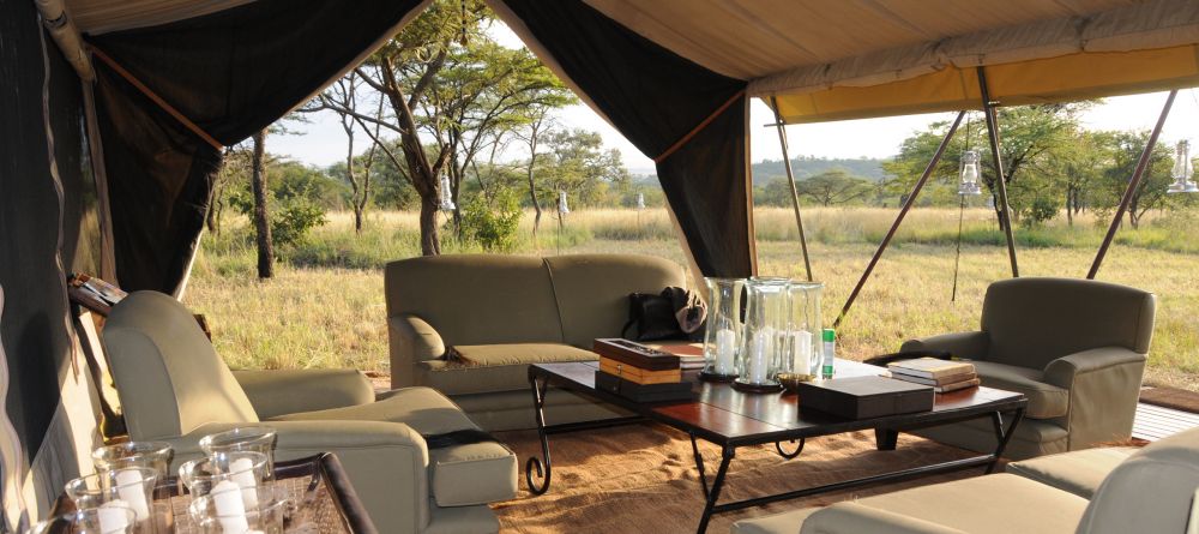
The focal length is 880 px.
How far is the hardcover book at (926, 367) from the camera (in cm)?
327.7
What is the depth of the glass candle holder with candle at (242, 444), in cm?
146.7
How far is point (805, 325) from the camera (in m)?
3.186
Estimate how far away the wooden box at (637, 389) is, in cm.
300.4
